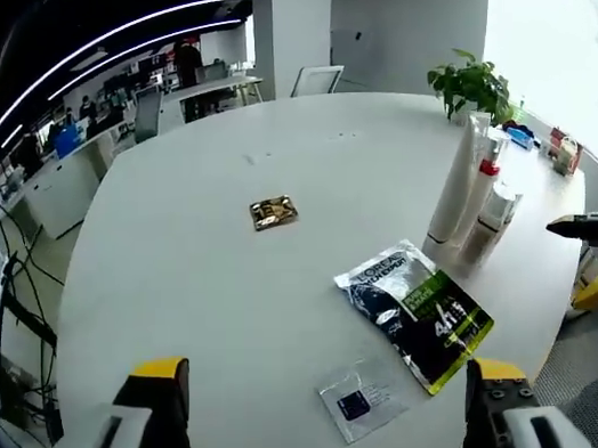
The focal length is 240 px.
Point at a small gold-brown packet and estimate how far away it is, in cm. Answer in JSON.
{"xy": [273, 212], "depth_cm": 34.3}
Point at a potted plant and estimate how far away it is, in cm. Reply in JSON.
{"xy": [471, 87], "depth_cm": 58.9}
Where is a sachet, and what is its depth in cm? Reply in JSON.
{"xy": [417, 312], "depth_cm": 23.2}
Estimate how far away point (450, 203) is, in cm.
22.1
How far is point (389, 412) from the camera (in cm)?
17.0
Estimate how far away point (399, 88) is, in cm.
224.3
